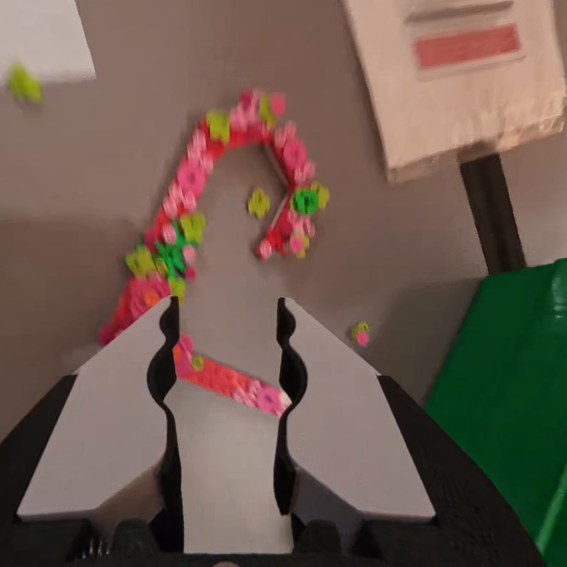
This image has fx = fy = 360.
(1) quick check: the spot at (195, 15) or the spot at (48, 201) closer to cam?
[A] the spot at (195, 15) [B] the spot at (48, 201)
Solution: [B]
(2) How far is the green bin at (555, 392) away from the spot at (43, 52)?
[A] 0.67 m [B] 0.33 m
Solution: [B]
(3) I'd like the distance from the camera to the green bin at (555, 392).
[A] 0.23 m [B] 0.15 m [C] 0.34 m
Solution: [A]
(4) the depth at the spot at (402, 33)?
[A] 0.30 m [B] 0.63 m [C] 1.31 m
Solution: [A]
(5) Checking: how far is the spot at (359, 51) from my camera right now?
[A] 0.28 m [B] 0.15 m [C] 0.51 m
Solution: [A]
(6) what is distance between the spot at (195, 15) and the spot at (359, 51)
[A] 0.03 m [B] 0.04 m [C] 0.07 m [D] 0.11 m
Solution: [D]
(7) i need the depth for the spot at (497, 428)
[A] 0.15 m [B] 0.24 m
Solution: [B]
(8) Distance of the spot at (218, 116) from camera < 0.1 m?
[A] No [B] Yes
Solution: [A]
